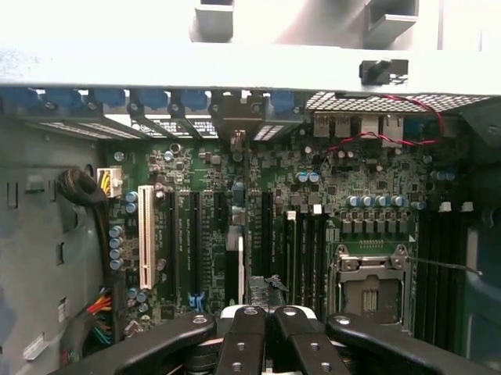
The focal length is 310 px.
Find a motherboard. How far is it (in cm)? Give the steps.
Location: (311, 211)
Endpoints: (110, 229), (418, 220)
Apparent size = sqrt((418 - 110)^2 + (229 - 220)^2) = 308 px
Real size: about 27.1 cm
Depth = focal length * real size / apparent size = 310 * 27.1 / 308 = 27.3 cm
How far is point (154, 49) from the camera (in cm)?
11.3
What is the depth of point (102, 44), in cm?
11.2
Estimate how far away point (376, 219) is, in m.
0.275
